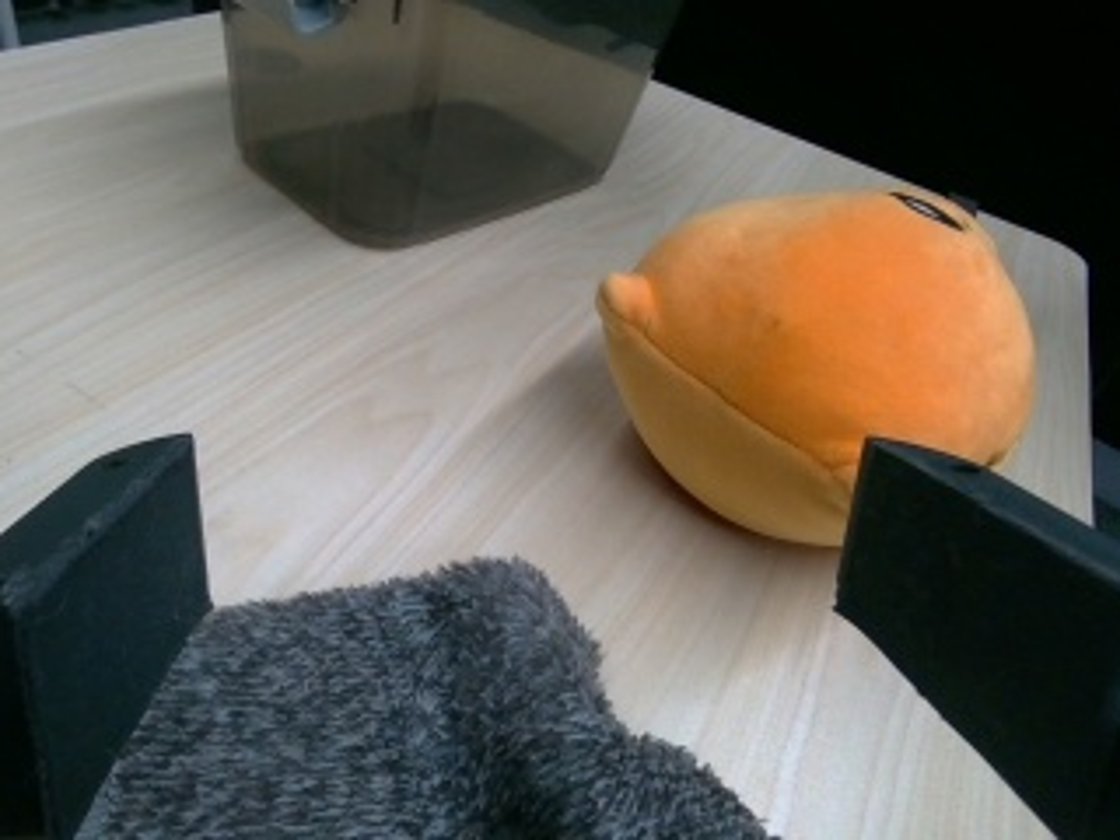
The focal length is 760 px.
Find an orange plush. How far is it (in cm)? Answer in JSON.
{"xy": [834, 351], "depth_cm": 21.0}
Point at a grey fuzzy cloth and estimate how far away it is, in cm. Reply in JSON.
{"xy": [449, 719], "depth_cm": 18.5}
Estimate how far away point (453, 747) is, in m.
0.180
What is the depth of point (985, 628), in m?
0.075
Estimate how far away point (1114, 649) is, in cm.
6.3
